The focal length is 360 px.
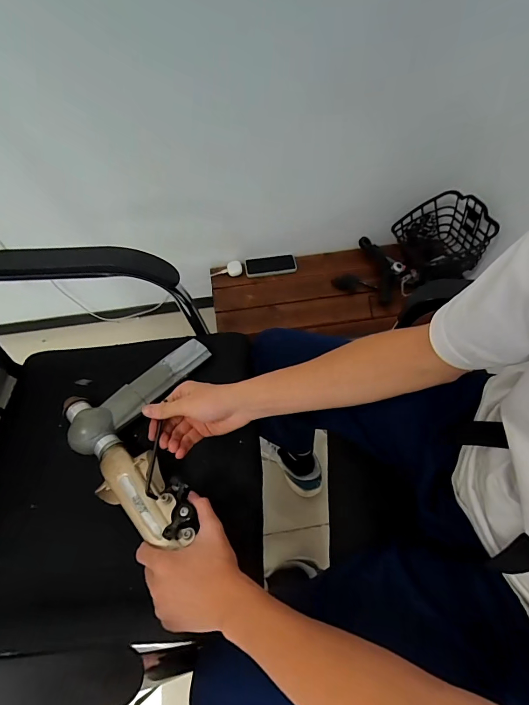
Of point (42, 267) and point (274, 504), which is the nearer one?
point (42, 267)

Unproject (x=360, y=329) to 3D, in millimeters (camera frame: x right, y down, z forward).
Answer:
(280, -67, 1057)

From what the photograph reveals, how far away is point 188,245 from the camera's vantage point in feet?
3.58

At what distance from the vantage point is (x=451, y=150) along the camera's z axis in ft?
2.83

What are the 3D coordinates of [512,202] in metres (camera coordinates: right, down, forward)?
(0.558, -0.338, 0.817)

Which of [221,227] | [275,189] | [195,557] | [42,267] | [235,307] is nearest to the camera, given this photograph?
[195,557]

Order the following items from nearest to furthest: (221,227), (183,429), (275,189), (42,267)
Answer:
1. (183,429)
2. (42,267)
3. (275,189)
4. (221,227)

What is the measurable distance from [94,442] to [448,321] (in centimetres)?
50.4

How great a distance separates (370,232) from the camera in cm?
118.4

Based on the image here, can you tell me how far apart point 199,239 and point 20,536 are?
0.82 m

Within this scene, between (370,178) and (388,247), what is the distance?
0.41 meters

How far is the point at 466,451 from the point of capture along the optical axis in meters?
0.45

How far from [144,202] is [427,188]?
2.525 ft

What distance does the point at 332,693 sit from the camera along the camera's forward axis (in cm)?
26.9

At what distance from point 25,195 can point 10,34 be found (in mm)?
429

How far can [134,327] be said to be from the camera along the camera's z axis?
1.32 m

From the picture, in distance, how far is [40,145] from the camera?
76.8cm

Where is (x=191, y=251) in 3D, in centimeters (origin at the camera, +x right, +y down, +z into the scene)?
(-22.3, -31.1, 111.6)

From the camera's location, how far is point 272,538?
920 millimetres

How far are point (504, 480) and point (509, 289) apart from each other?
0.747ft

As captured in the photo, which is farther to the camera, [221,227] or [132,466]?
[221,227]

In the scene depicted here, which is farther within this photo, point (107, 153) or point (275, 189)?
point (275, 189)

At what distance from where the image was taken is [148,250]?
1108 mm
